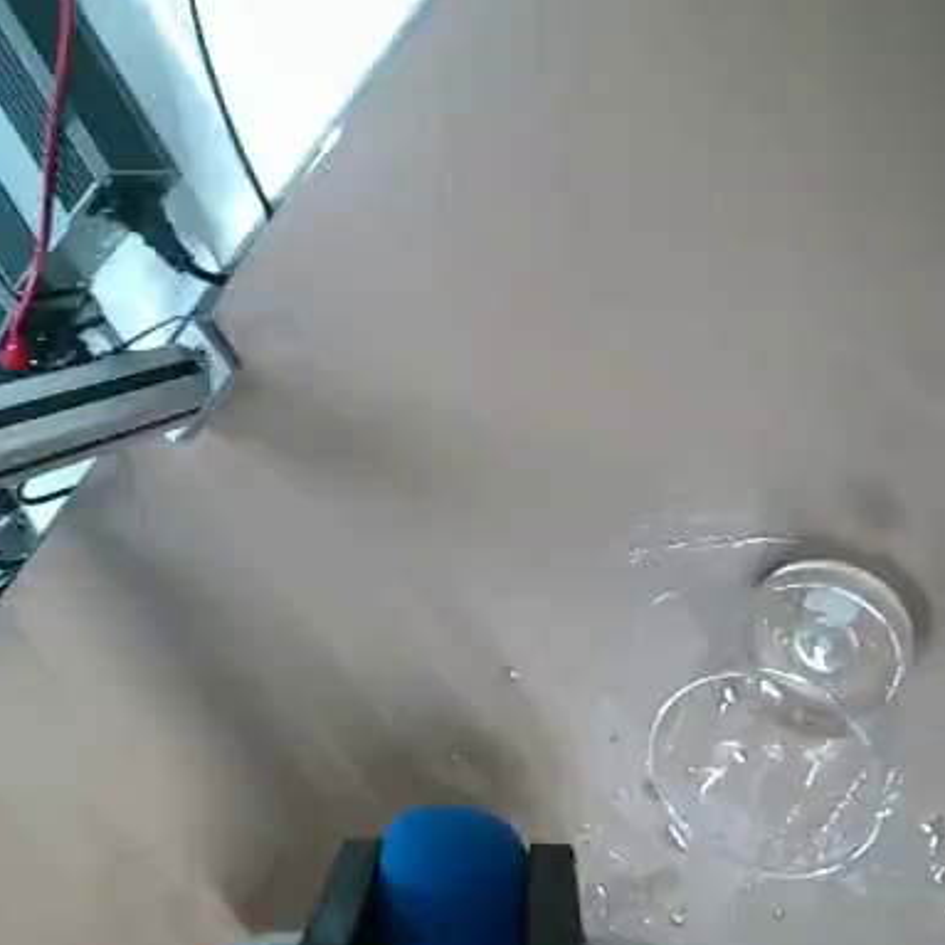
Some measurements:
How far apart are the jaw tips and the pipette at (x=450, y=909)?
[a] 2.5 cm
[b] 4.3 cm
a

